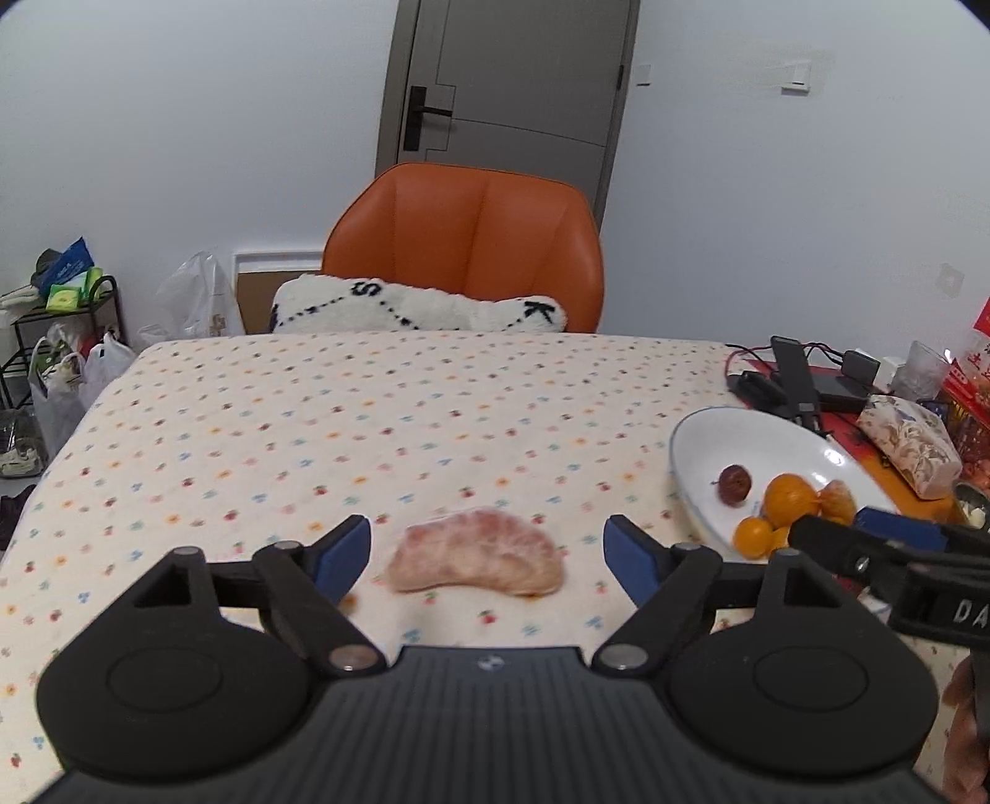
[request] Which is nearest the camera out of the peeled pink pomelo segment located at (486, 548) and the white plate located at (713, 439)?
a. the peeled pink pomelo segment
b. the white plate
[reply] a
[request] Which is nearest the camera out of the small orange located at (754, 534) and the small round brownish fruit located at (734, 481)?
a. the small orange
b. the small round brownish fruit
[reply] a
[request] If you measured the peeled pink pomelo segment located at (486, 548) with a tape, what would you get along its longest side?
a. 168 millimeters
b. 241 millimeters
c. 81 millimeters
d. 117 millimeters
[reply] c
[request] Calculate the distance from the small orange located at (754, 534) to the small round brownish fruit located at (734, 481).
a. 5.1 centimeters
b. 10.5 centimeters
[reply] a
